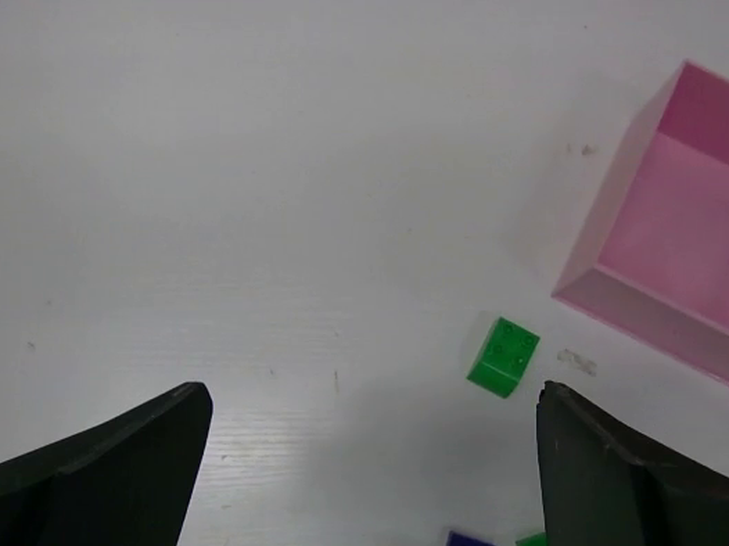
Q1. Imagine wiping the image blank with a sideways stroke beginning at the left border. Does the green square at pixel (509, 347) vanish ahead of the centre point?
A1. No

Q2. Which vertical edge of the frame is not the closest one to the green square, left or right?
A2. Left

